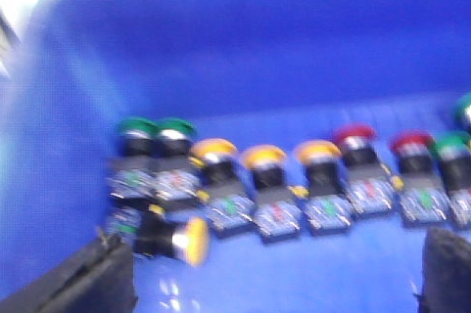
For the blue crate at <276, 55> to end up at the dark red-capped button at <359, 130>, does it shift right or left?
right

In the wrist camera image, which vertical direction is the blue crate at <276, 55> from the dark red-capped button? Reply with down or up.
up

